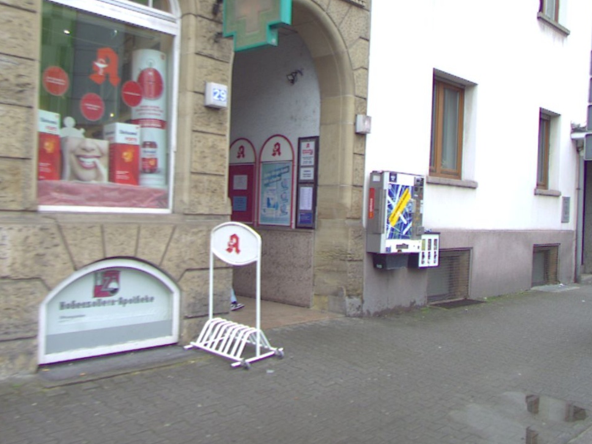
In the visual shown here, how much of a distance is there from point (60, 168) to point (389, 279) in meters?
4.79

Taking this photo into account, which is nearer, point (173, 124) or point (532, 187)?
point (173, 124)

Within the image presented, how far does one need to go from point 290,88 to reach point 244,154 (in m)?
1.22

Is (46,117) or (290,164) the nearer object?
(46,117)

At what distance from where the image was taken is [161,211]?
5937 mm

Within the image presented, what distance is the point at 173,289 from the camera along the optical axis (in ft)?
19.2

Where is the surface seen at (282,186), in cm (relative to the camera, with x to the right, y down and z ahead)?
(-20, -48, 864)

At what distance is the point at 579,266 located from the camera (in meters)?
14.0

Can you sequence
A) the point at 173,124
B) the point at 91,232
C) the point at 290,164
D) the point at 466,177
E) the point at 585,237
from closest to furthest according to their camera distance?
1. the point at 91,232
2. the point at 173,124
3. the point at 290,164
4. the point at 466,177
5. the point at 585,237

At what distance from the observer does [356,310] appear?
798cm

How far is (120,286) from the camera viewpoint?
5485mm

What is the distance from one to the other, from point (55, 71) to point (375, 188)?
438 centimetres

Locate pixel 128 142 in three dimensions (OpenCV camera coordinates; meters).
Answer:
(-1.61, -0.74, 5.72)

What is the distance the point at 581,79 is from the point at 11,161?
12766 mm

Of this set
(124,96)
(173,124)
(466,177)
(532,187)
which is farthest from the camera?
(532,187)

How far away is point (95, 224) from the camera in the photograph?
16.7ft

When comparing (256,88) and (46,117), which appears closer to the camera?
(46,117)

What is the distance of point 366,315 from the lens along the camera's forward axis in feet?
26.5

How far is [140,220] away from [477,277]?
22.1ft

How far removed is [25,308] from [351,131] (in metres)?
4.68

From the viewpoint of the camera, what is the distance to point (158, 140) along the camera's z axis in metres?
6.00

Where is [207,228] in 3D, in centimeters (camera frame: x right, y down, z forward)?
(-89, 6, 604)

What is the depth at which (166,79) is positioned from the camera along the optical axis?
6.15 m
